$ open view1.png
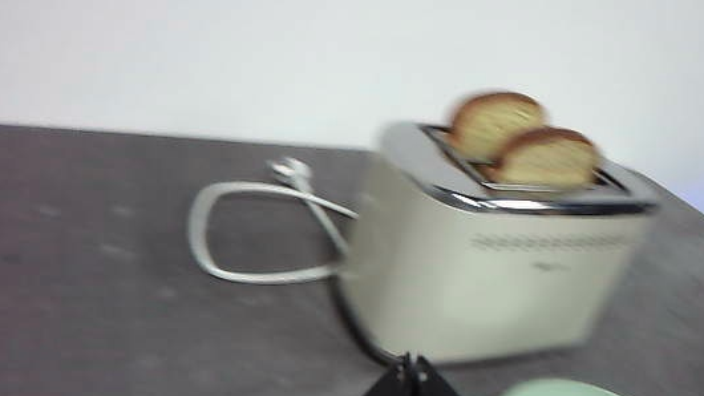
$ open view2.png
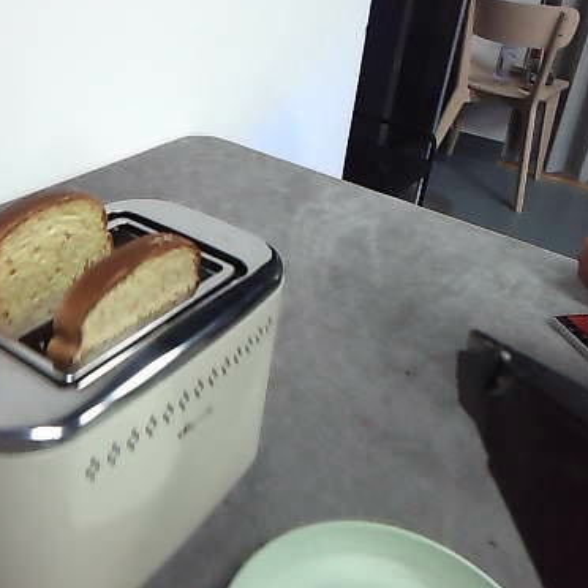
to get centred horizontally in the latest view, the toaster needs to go right.
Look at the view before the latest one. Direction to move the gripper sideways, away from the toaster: left.
